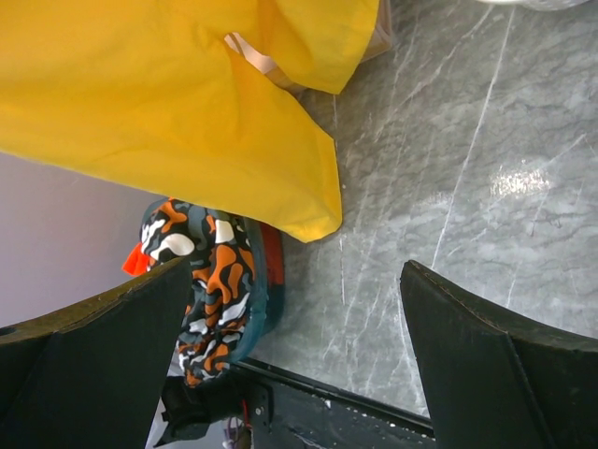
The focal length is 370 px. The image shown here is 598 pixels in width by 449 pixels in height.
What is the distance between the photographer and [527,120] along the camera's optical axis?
315 millimetres

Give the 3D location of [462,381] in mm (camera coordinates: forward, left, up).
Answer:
(90, -39, -39)

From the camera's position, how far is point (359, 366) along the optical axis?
44.3 cm

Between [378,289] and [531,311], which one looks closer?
[531,311]

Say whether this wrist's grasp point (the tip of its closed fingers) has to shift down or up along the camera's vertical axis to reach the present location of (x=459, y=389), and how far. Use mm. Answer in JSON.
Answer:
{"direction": "down", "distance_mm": 24}

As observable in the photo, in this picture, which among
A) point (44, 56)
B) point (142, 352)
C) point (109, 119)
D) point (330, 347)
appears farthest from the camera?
point (330, 347)

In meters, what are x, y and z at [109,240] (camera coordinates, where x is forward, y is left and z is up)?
(0.767, 0.414, -0.039)

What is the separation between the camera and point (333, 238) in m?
0.47

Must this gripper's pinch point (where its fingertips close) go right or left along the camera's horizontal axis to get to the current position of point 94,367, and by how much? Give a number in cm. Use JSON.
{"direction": "left", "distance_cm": 4.4}

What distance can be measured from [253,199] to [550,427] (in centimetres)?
34.2

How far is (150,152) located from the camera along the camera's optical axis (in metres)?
0.31

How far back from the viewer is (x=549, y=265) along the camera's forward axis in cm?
30.3

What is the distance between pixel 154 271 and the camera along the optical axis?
12.7 cm

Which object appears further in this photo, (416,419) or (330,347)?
(330,347)

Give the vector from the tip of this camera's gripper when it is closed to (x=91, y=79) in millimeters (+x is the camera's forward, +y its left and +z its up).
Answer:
(128, 159, 128)

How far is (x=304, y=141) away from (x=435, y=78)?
0.16 m

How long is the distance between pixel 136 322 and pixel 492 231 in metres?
0.32

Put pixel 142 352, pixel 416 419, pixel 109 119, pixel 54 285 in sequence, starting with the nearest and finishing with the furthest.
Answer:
pixel 142 352 → pixel 109 119 → pixel 416 419 → pixel 54 285

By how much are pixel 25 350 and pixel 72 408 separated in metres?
0.02

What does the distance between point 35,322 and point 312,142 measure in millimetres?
395

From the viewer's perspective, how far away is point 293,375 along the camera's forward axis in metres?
0.53

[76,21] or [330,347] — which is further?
[330,347]

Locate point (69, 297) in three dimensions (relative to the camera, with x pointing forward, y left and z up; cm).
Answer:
(70.8, 46.1, -14.7)

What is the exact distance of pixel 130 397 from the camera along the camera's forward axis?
0.332 feet

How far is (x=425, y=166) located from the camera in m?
0.38

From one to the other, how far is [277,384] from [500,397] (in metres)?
0.52

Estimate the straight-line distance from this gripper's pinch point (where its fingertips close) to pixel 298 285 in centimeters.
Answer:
37.7
